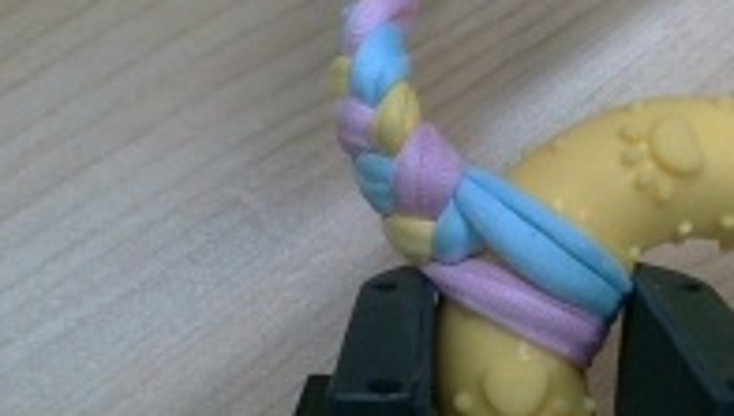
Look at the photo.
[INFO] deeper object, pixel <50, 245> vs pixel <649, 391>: Pixel <50, 245>
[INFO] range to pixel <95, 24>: 16 cm
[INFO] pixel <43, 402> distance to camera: 14 cm
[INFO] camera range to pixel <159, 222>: 15 cm
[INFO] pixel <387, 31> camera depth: 9 cm
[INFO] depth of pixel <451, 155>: 8 cm
